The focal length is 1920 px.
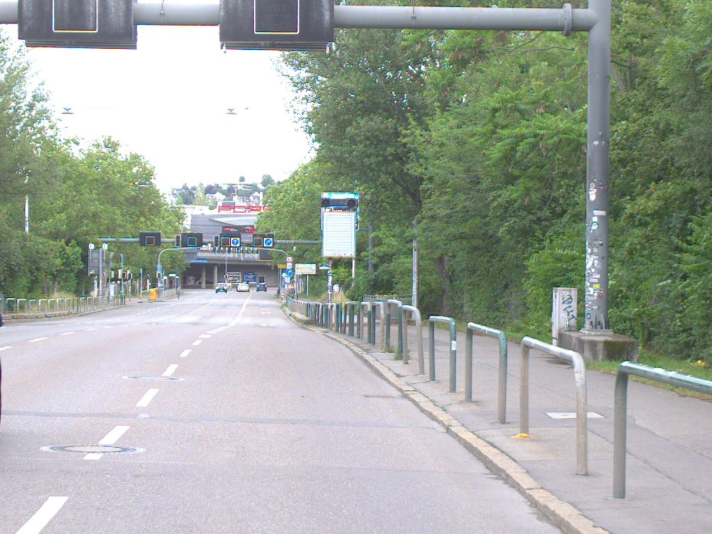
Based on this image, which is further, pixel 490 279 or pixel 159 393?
pixel 490 279

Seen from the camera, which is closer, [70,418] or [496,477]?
[496,477]

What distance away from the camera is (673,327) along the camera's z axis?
33.5 m

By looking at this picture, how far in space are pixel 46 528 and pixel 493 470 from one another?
4.97 metres

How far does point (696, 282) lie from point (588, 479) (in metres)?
16.8

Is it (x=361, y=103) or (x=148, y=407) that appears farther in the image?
(x=361, y=103)

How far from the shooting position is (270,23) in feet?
98.8

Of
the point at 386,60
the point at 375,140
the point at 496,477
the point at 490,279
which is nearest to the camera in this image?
the point at 496,477

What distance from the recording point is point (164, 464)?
48.2 ft

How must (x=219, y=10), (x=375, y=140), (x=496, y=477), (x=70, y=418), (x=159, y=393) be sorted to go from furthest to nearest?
(x=375, y=140) > (x=219, y=10) > (x=159, y=393) > (x=70, y=418) > (x=496, y=477)

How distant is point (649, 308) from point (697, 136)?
520 cm

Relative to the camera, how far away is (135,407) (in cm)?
2047

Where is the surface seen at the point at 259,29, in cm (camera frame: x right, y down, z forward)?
(-152, -371, 3021)

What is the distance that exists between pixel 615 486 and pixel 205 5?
18538 mm

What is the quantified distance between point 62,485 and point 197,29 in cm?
1837

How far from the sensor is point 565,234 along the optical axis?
45.1m

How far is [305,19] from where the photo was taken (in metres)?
30.2

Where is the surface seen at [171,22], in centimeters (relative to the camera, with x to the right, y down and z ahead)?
(-293, -386, 3045)

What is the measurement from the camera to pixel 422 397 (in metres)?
23.3

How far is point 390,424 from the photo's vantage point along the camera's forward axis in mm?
19305

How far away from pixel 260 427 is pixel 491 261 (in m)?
45.0

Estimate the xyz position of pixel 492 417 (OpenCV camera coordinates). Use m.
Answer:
(1.39, 1.52, 19.49)

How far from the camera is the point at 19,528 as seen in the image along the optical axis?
11.2m
